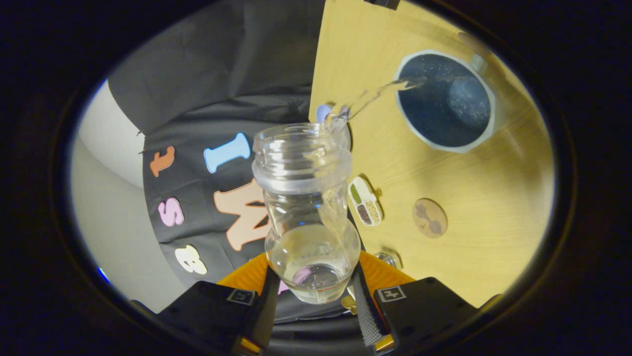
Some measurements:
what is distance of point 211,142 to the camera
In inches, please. 34.1 in
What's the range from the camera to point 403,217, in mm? 319 mm
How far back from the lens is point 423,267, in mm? 261 mm
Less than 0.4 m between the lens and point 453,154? Yes
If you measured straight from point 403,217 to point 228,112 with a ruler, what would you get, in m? 1.168 m
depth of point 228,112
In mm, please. 928 mm
